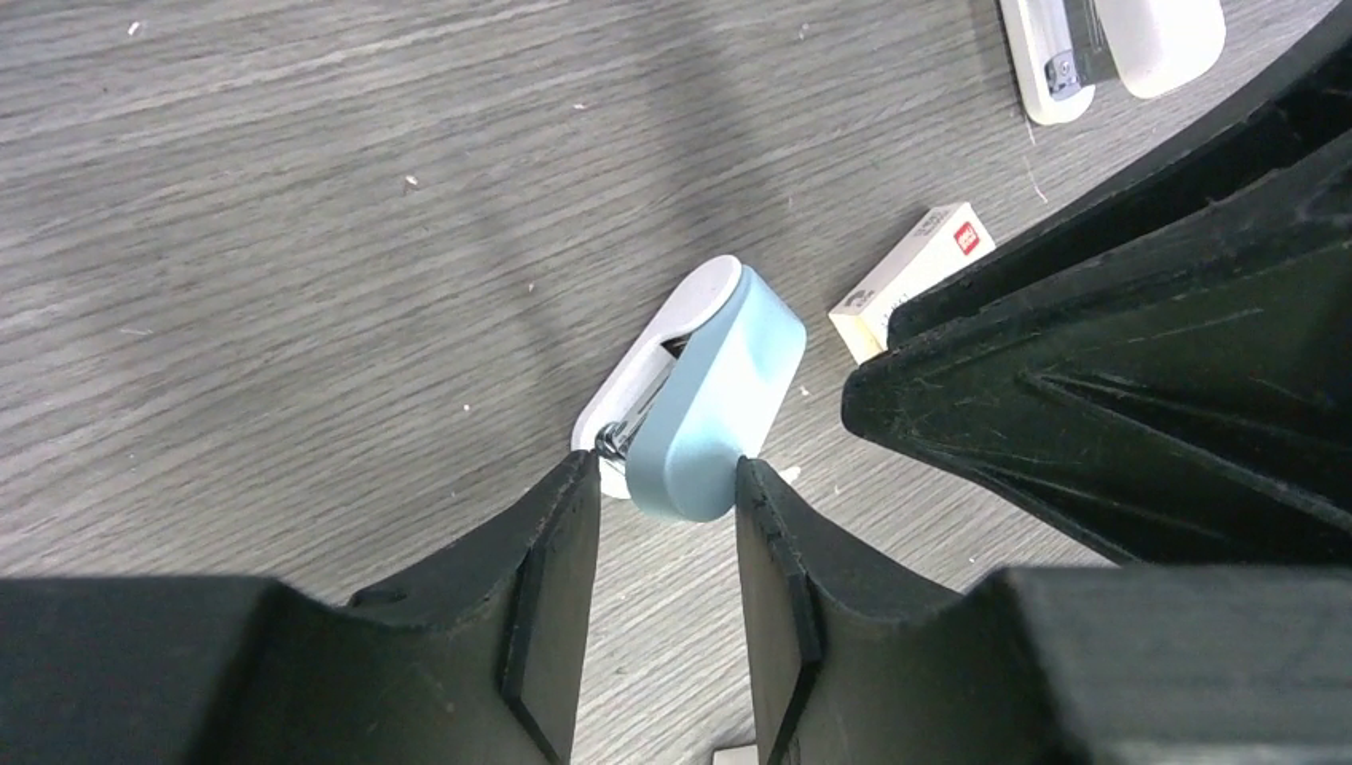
**the small cream staple box @ (946, 243) vs the stapler @ (678, 415), which is further away
Options: the stapler | the small cream staple box**
the small cream staple box

**Judging by the image, how wide do you think the stapler @ (678, 415) is?
Options: 0.036 metres | 0.059 metres**
0.059 metres

